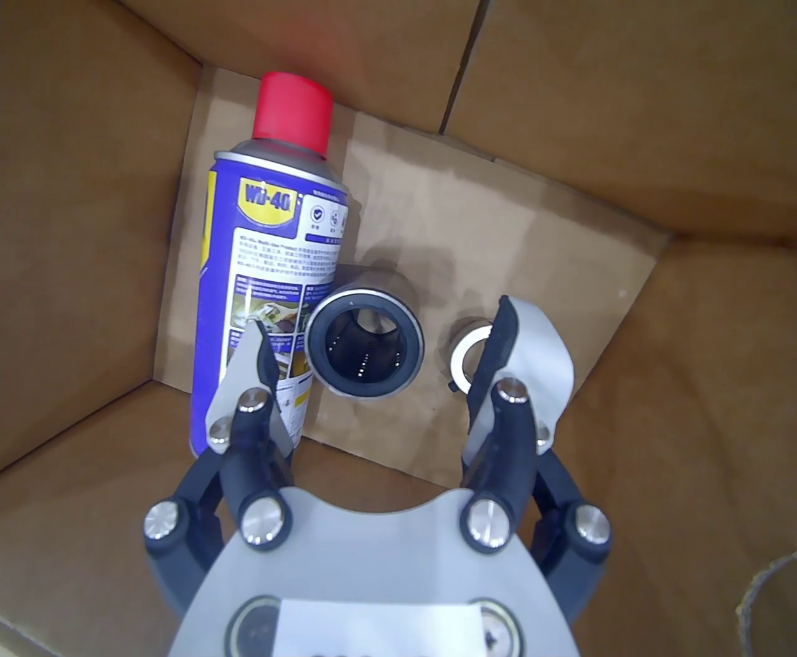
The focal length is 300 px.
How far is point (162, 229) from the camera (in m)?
0.178
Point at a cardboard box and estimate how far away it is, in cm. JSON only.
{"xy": [676, 432], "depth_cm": 12.4}
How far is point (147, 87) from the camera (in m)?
0.132
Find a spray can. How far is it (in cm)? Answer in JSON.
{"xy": [275, 211], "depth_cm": 11.5}
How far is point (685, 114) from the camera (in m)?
0.069
